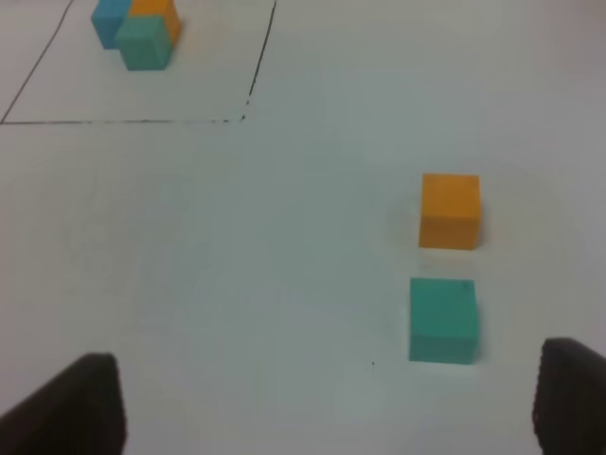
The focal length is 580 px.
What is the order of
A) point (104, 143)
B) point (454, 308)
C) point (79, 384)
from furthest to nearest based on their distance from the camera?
1. point (104, 143)
2. point (454, 308)
3. point (79, 384)

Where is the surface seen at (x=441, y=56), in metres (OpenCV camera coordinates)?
(0.137, -0.172, 0.582)

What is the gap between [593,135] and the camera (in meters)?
0.496

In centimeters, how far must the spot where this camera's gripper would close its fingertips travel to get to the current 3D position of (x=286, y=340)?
28.0

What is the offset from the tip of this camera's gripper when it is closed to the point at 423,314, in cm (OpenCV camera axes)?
(7.2, 2.4, 24.1)

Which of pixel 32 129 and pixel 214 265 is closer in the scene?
pixel 214 265

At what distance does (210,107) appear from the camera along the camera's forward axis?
56.2cm

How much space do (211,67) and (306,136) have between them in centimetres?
15.1

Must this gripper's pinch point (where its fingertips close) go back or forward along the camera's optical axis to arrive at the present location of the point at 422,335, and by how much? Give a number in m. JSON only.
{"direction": "forward", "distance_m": 0.234}

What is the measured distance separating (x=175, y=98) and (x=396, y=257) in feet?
0.941

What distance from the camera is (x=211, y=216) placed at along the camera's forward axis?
1.552ft

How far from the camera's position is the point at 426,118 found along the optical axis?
1.727ft

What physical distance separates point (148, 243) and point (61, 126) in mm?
185

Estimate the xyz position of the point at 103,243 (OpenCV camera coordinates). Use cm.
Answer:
(-16.1, 1.2, 46.5)

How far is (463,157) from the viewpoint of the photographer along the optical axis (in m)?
0.492

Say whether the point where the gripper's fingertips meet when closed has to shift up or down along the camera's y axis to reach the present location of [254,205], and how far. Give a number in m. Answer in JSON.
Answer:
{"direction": "up", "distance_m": 0.049}

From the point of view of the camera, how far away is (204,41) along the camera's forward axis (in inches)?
24.98

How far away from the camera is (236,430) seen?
360 millimetres

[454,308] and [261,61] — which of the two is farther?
[261,61]

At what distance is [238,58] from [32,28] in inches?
10.31

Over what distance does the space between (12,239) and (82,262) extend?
0.070 m

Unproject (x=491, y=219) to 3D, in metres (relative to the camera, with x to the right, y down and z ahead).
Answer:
(0.144, -0.007, 0.448)

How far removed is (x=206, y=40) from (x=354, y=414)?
44.5cm

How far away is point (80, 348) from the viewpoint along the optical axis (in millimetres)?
406

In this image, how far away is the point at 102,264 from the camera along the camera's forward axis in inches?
17.74

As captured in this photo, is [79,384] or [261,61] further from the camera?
[261,61]

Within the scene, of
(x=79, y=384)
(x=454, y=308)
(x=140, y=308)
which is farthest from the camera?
(x=140, y=308)
